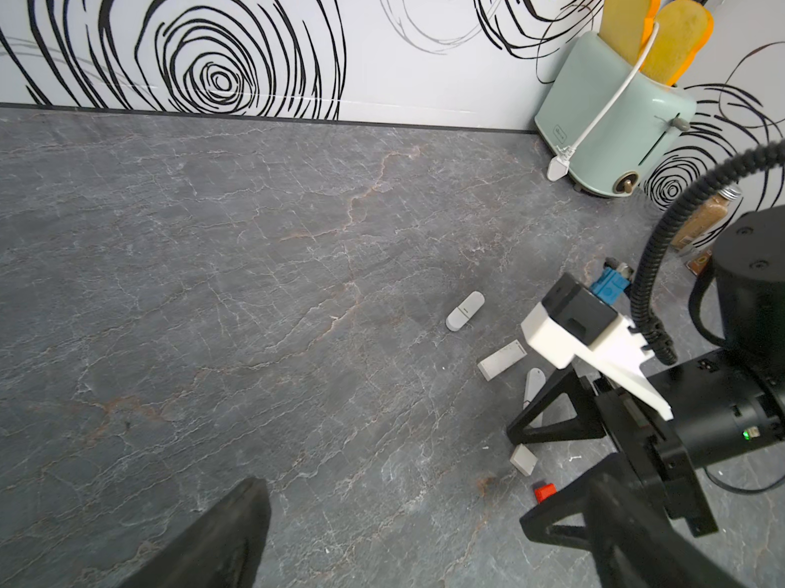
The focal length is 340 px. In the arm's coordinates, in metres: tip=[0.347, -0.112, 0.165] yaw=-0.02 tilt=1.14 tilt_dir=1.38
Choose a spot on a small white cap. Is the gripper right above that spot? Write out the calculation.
Small white cap: at (523, 459)
Where the gripper would land: (339, 535)
Offset right in the picture ≈ 0.147 m
Offset up in the picture ≈ 0.054 m
Picture right, in the arm's axes = (cos(yaw), sin(yaw)) = (cos(-0.02), sin(-0.02)) = (1.000, -0.020)
Picture up, in the arm's axes = (-sin(yaw), cos(yaw)) = (0.020, 1.000)
Move = offset right * picture right + offset up * picture up = 0.147 * (1.000, -0.020) + 0.054 * (0.020, 1.000) = (0.148, 0.051) m
New position = tip + move = (0.347, -0.112) + (0.148, 0.051) = (0.495, -0.061) m
Distance to move = sqrt(0.148^2 + 0.051^2) = 0.157 m
Lined up (within 0.02 m)? 0.157 >= 0.02, so no
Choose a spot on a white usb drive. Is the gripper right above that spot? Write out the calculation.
White usb drive: at (502, 359)
Where the gripper would land: (339, 535)
Offset right in the picture ≈ 0.135 m
Offset up in the picture ≈ 0.138 m
Picture right, in the arm's axes = (cos(yaw), sin(yaw)) = (cos(-0.02), sin(-0.02)) = (1.000, -0.020)
Picture up, in the arm's axes = (-sin(yaw), cos(yaw)) = (0.020, 1.000)
Move = offset right * picture right + offset up * picture up = 0.135 * (1.000, -0.020) + 0.138 * (0.020, 1.000) = (0.138, 0.135) m
New position = tip + move = (0.347, -0.112) + (0.138, 0.135) = (0.485, 0.023) m
Distance to move = sqrt(0.138^2 + 0.135^2) = 0.193 m
Lined up (within 0.02 m)? 0.193 >= 0.02, so no
